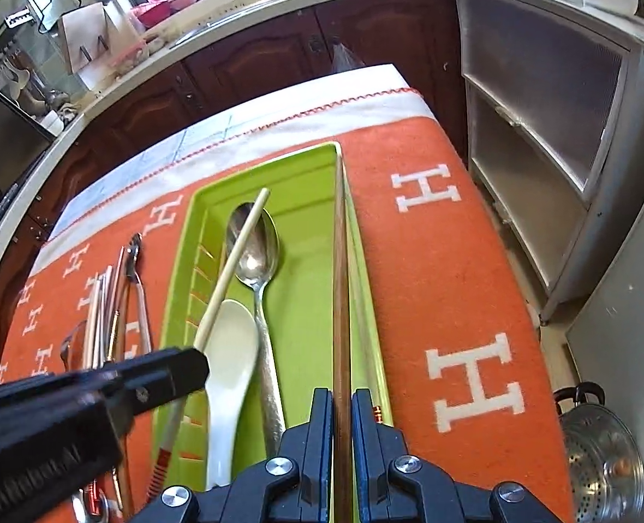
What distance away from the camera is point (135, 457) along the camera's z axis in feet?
0.625

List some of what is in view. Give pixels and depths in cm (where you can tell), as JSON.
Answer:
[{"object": "steel colander", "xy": [603, 468], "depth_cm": 32.3}, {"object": "dark wooden chopstick", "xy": [341, 283]}]

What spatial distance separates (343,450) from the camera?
0.099 metres

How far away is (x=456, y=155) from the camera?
0.274 m

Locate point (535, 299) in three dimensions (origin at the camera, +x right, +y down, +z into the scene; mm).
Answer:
(609, 89, 824)

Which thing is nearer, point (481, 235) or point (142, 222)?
point (481, 235)

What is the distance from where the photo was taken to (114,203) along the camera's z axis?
1.463 feet

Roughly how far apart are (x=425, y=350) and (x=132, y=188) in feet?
1.538

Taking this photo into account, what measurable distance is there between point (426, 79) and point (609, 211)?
700mm

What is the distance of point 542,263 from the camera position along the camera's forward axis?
2.622 ft

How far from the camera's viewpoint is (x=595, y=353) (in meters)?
0.592

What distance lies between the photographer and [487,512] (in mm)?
55

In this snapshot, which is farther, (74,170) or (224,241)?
(74,170)

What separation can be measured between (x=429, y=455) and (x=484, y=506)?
0.315 ft

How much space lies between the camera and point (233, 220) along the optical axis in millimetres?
248

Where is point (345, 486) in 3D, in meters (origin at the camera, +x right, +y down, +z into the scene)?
(0.007, 0.072, 0.091)

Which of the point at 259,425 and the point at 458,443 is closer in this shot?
the point at 458,443

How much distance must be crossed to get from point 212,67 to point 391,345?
961mm
